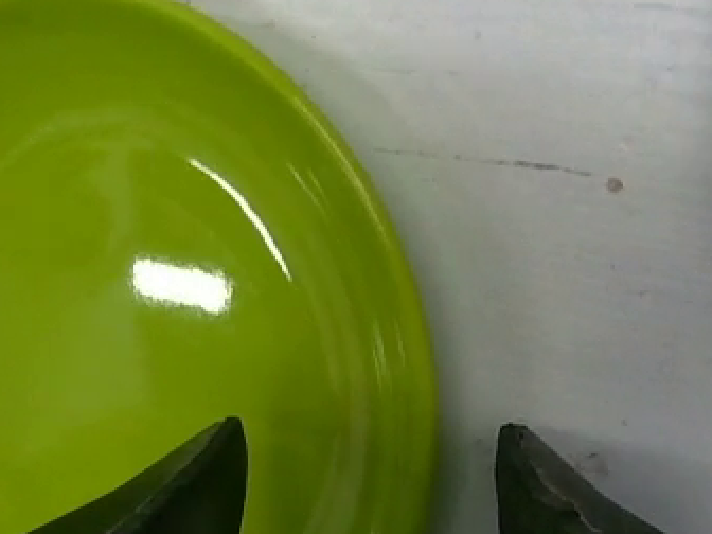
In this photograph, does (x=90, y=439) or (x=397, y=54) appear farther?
(x=90, y=439)

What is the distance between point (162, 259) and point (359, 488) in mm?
60

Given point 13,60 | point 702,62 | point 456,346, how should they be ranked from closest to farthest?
1. point 702,62
2. point 456,346
3. point 13,60

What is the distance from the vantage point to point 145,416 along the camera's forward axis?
173 millimetres

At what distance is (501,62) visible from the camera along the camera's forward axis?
5.37 inches

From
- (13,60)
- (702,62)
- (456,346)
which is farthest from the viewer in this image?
(13,60)

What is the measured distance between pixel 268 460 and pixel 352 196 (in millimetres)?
57

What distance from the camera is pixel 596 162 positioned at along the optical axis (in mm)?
132

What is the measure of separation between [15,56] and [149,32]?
3.3cm

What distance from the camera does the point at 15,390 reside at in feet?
0.61

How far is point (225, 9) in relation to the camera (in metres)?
0.16

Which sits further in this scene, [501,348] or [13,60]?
[13,60]

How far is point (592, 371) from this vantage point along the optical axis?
0.444 ft

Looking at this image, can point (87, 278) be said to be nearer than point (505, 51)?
No

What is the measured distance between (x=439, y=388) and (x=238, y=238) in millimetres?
48

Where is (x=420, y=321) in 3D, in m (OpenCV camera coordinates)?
(0.011, 0.009, 0.143)

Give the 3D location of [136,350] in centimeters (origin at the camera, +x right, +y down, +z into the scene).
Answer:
(-4.5, 1.7, 17.2)

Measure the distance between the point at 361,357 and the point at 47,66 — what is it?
0.270 feet

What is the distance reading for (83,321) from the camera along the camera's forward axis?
0.18 m

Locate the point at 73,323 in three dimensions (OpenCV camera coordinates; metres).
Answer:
(-0.059, 0.012, 0.178)

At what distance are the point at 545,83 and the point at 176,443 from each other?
0.10 meters

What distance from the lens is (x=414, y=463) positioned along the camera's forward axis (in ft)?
0.47

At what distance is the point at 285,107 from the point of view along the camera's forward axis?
0.14 metres
